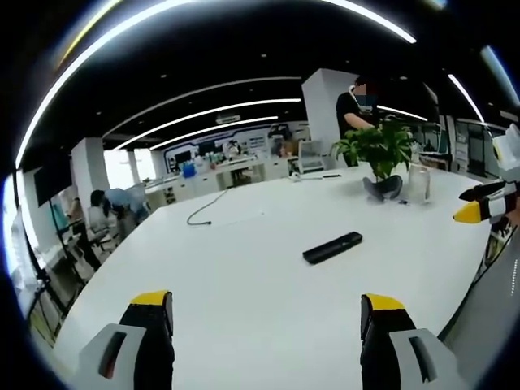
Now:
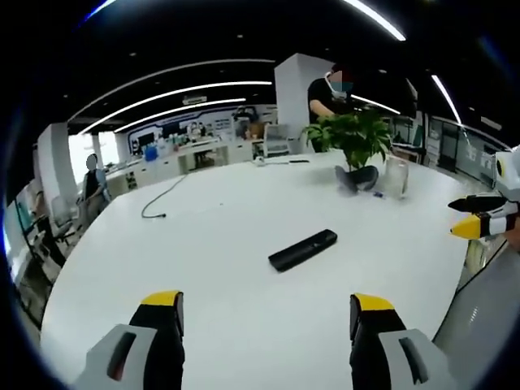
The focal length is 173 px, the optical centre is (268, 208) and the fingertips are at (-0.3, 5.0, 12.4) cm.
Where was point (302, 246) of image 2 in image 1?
[332, 244]
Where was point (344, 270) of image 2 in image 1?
[368, 265]
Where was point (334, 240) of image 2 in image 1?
[360, 240]
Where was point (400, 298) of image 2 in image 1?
[415, 292]
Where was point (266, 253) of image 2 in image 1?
[300, 251]
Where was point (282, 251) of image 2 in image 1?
[314, 248]
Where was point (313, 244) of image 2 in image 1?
[341, 243]
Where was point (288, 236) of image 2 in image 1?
[320, 238]
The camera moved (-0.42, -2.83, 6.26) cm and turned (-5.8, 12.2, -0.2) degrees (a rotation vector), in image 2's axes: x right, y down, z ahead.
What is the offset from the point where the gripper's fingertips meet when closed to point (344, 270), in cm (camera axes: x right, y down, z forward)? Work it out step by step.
Match in image 1: (368, 265)
Lens distortion: too large to triangulate
Estimated depth ≈ 26.8 cm
Right of the camera ≈ 13.4 cm
Down from the camera ≈ 10.8 cm
Offset = (right, down, depth) - fingertips = (13.4, 10.8, 26.8) - (-0.3, 5.0, 12.4) = (13.7, 5.8, 14.4) cm
Between the fingers? no
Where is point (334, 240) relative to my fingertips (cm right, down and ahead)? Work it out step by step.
Match in image 1: (360, 240)
Lens distortion: too large to triangulate
Estimated depth ≈ 33.2 cm
Right of the camera ≈ 13.5 cm
Down from the camera ≈ 6.6 cm
Offset = (right, down, depth) - fingertips = (13.5, 6.6, 33.2) - (-0.3, 5.0, 12.4) = (13.8, 1.6, 20.8) cm
Between the fingers? no
